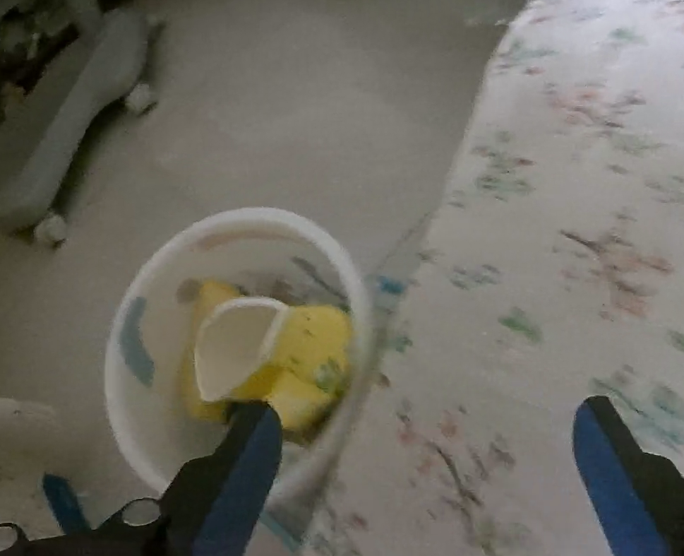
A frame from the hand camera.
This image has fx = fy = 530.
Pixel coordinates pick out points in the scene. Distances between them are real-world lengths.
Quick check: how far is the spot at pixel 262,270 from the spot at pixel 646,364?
10.5 in
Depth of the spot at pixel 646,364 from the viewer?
7.5 in
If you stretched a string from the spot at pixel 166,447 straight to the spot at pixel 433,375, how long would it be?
7.6 in
